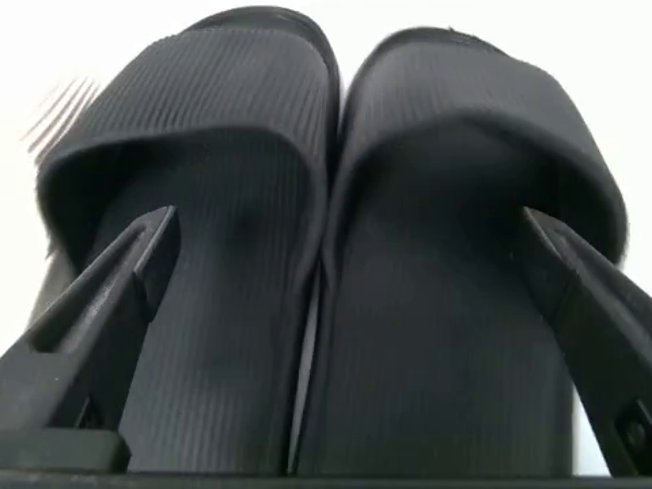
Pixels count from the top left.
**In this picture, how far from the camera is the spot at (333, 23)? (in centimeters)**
Approximately 28.7 cm

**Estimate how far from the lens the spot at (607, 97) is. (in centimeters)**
Approximately 26.6 cm

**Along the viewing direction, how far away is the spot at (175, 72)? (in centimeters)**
Approximately 16.4 cm

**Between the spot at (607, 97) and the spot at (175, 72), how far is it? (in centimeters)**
Approximately 24.8 cm

